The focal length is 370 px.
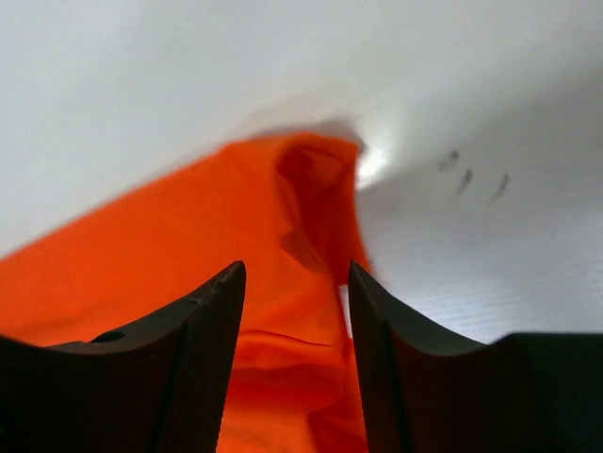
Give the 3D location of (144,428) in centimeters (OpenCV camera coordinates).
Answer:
(-3.0, 3.7, 6.6)

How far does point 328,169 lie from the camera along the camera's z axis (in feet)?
0.560

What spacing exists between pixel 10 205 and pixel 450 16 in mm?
346

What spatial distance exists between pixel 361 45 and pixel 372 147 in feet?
0.138

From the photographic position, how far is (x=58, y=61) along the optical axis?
0.231 meters

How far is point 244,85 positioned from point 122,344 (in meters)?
0.144

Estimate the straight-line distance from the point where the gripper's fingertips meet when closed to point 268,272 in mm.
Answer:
54

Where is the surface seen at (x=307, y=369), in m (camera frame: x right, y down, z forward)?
(-0.001, 0.082, 0.207)

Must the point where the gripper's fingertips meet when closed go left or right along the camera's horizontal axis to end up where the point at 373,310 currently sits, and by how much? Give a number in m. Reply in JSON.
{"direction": "right", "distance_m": 0.022}

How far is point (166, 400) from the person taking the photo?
0.071 meters

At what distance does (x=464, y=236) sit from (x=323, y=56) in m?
0.099

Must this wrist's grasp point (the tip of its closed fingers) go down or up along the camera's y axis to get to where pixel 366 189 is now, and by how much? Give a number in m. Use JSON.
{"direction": "up", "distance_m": 0.035}

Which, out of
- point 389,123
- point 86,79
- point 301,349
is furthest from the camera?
point 86,79

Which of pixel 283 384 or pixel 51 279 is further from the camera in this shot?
pixel 51 279

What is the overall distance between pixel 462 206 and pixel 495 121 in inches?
1.40

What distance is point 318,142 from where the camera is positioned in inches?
6.54

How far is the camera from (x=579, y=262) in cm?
14.2

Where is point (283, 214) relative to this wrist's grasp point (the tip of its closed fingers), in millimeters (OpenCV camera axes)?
(-7, -23, 29)

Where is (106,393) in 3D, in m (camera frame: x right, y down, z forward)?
(-0.029, 0.024, 0.053)

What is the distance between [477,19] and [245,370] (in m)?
0.214

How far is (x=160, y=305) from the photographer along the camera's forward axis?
0.806 feet

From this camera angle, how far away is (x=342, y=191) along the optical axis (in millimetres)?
173

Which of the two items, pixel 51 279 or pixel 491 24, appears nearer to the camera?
pixel 491 24

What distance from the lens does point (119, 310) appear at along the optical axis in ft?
0.869

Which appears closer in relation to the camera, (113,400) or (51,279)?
(113,400)

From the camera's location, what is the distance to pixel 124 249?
23.9cm

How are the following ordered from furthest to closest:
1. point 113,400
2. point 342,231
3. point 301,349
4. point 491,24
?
point 301,349 → point 342,231 → point 491,24 → point 113,400
